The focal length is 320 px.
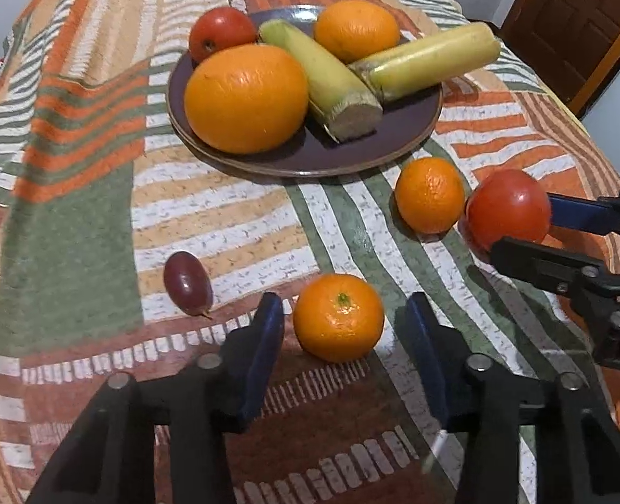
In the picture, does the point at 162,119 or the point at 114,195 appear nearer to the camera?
the point at 114,195

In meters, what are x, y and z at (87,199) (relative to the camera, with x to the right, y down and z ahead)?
(-0.135, -0.027, 0.157)

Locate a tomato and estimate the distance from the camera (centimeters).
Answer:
(508, 211), 13.0 centimeters

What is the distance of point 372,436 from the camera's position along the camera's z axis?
10.8 cm

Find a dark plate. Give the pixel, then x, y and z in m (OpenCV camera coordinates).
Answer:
(398,128), at (0.053, -0.075, 0.181)

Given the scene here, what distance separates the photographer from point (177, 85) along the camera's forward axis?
0.604 ft

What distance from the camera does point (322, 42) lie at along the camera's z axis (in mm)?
187

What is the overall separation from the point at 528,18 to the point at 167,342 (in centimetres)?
230.2

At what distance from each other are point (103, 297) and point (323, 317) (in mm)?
108

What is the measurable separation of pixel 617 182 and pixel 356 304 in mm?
290

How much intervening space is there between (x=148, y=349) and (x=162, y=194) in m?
0.080

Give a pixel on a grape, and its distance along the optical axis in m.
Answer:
(188, 282), 0.128 m

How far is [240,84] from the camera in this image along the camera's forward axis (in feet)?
0.435

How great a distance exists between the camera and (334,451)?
106mm

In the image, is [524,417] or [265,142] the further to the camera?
[265,142]

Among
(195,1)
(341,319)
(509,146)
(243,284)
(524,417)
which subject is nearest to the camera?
(524,417)

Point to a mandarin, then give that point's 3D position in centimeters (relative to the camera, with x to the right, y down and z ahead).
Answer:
(339, 317), at (1.0, 2.3, 11.1)

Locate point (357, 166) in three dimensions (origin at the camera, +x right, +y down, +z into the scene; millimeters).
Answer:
(24, -44, 159)

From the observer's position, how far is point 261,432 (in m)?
0.112

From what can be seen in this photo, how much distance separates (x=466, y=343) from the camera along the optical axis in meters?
0.083

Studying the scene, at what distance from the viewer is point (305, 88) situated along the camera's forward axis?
14.9 cm
